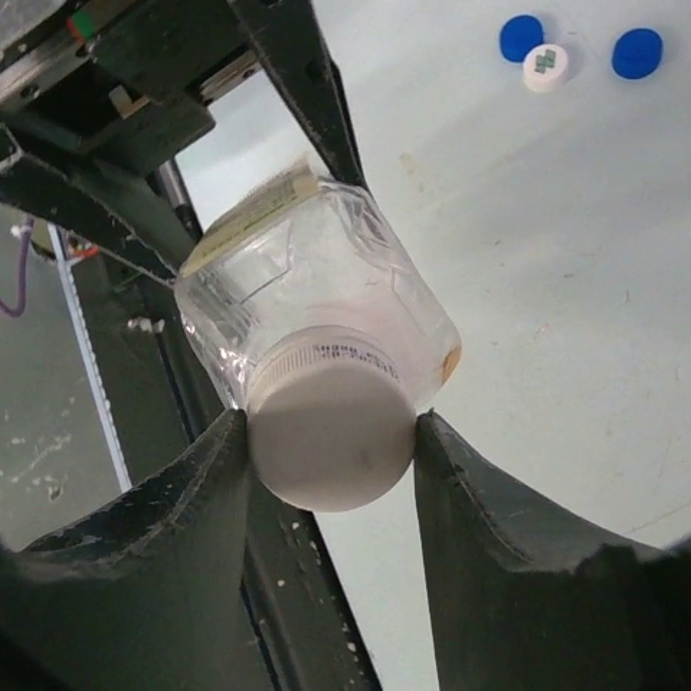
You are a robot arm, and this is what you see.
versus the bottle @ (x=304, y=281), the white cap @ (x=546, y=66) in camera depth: farther
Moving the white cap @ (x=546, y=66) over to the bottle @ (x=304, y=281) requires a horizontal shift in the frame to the left.
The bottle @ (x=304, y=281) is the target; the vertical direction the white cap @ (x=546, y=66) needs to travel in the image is down.
